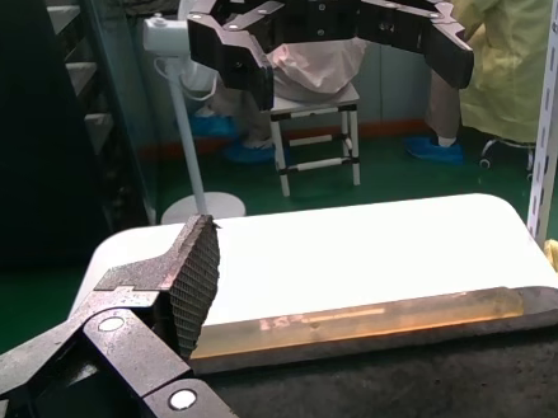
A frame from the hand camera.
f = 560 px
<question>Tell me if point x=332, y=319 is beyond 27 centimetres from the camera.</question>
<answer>yes</answer>
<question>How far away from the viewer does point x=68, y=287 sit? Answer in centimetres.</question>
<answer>About 209.1 centimetres from the camera.</answer>
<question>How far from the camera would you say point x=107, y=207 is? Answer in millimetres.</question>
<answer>I'd say 1971 millimetres.</answer>
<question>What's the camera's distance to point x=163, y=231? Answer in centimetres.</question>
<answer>Point x=163, y=231 sits about 81.0 centimetres away.</answer>
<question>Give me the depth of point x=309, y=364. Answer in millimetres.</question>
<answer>Depth: 541 millimetres.</answer>
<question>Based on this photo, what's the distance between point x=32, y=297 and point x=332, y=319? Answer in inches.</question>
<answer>Roughly 68.8 inches in a straight line.</answer>
